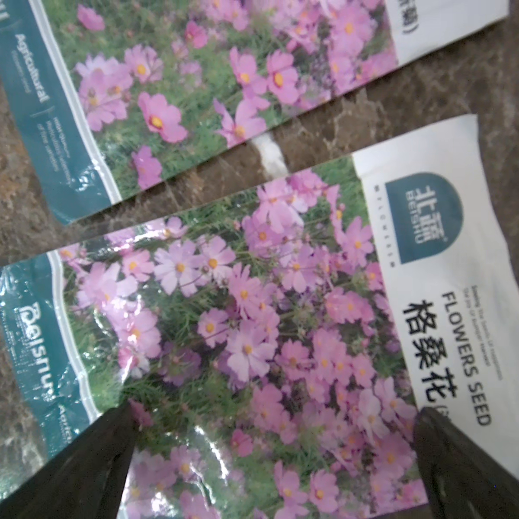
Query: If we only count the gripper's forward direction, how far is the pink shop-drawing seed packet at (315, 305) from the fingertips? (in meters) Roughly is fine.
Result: around 0.02 m
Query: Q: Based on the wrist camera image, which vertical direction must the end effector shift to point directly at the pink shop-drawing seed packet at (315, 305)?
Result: up
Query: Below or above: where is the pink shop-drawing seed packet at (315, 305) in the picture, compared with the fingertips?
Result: above
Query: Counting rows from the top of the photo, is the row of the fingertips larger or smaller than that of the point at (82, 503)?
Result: smaller
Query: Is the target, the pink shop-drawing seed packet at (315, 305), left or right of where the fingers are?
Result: right
